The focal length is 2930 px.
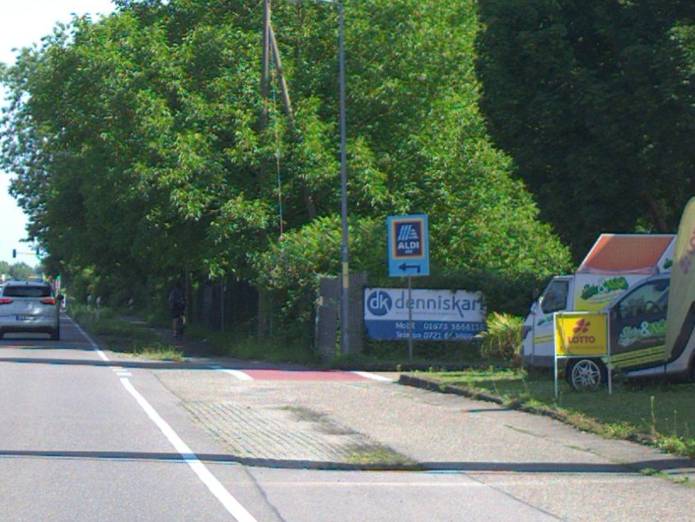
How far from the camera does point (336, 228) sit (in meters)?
64.1

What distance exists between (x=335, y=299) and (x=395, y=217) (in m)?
2.34

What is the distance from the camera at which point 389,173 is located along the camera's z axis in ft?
232

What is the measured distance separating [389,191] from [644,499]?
1957 inches

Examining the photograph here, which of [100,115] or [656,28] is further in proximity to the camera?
[100,115]

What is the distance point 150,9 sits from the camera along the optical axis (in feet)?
242

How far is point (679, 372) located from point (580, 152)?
19339 millimetres

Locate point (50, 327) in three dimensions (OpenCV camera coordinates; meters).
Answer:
(-8.06, 1.77, 79.47)

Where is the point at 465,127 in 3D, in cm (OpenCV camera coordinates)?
(282, -320, 7121)

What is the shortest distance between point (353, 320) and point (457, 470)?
3722 centimetres

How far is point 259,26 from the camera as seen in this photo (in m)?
73.0

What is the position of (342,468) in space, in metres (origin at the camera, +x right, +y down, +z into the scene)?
(-0.04, 1.73, 24.61)

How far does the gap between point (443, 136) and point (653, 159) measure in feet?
55.8

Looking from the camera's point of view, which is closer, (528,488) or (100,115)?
(528,488)

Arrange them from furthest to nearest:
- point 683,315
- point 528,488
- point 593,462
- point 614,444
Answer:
point 683,315, point 614,444, point 593,462, point 528,488

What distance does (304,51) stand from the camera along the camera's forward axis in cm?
7192

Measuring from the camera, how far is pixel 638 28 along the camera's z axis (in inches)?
2133

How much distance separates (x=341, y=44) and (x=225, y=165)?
772 centimetres

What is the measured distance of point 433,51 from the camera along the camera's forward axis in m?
72.8

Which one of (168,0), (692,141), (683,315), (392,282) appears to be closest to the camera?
(683,315)

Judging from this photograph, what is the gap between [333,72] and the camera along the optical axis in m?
73.7

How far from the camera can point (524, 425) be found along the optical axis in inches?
1228

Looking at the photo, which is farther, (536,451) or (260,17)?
(260,17)
